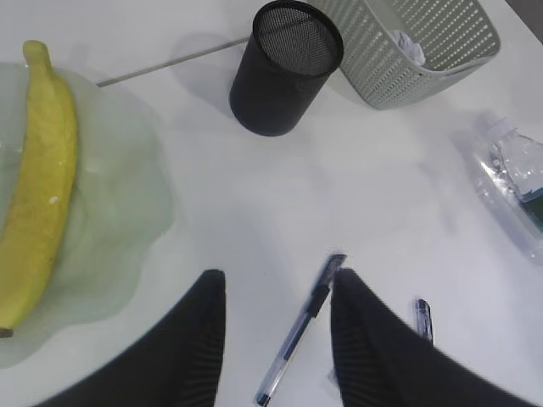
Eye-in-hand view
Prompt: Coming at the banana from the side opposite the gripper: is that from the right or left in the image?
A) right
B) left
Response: B

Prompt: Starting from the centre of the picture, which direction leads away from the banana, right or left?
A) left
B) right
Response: B

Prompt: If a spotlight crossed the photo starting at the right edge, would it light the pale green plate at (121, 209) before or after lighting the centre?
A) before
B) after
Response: B

